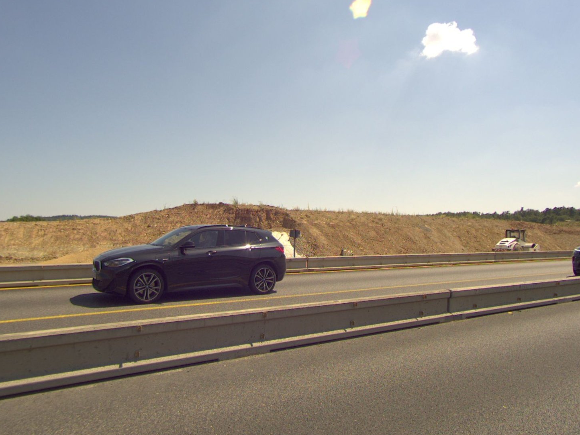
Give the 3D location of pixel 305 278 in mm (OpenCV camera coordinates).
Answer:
(409, 1661, 11190)

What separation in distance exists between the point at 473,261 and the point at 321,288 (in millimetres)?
12078

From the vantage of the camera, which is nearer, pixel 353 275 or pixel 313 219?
pixel 353 275

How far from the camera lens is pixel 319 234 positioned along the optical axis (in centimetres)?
4787

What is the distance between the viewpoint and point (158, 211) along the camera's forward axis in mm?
51250

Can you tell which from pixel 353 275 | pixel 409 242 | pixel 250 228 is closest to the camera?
pixel 353 275

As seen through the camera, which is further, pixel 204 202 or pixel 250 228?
pixel 204 202

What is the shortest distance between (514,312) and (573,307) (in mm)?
1575

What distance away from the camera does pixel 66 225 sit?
153 feet

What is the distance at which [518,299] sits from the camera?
324 inches

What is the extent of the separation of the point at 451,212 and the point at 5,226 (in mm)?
68682

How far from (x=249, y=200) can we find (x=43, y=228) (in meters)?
26.2

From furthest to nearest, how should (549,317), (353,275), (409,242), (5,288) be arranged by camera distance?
(409,242) → (353,275) → (5,288) → (549,317)

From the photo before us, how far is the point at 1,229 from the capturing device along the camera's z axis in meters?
43.7

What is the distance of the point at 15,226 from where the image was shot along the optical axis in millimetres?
44756

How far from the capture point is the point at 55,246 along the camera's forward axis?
4315 centimetres

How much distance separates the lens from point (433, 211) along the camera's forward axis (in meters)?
69.1

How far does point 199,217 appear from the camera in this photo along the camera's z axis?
50.1 metres

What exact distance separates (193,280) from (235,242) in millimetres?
1494

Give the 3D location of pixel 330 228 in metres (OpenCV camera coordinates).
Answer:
(4.99, 1.37, 50.43)

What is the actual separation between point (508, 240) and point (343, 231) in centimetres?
1783

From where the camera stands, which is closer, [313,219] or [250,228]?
[250,228]

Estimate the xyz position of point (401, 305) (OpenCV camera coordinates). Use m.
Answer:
(1.74, 1.34, 6.37)
